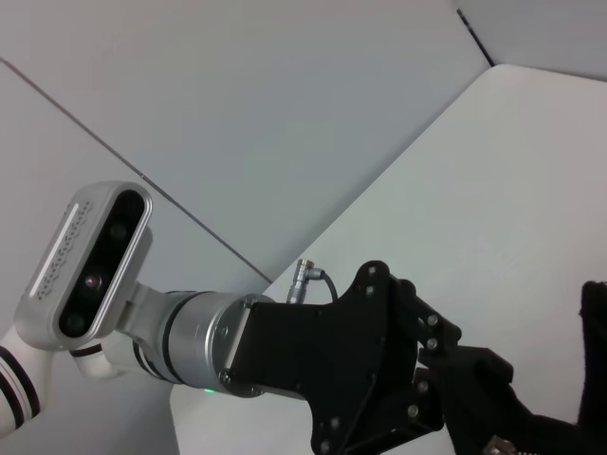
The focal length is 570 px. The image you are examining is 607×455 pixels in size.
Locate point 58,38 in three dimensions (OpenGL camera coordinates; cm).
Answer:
(-25.3, 19.2, -58.3)

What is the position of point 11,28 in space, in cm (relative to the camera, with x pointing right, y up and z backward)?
(-29.1, 19.6, -56.7)

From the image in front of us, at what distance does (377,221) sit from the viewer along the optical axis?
2.241 ft

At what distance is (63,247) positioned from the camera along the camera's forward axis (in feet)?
0.780

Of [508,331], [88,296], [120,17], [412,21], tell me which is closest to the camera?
[88,296]

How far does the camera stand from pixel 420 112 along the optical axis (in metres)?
0.762

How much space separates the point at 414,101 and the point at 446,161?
122mm

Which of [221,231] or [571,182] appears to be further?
[221,231]

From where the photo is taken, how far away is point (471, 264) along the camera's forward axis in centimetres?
54.1

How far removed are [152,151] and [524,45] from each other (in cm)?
44.8

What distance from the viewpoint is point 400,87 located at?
0.738 metres

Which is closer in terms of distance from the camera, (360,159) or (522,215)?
(522,215)

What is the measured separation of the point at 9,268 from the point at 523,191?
0.562m

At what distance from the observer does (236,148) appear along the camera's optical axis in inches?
27.24

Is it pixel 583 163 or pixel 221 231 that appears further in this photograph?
pixel 221 231

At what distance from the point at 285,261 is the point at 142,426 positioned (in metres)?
0.303

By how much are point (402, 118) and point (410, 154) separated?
2.20 inches

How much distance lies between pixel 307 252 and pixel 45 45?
37.1 centimetres

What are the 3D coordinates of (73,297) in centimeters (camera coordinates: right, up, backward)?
(-9.4, -2.7, -23.1)

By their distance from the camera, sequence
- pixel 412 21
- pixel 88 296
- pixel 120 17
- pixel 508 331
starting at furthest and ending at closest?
pixel 412 21
pixel 120 17
pixel 508 331
pixel 88 296

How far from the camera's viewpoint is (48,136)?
2.021 ft

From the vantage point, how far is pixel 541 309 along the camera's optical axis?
46.2cm

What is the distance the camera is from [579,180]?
52.2 centimetres
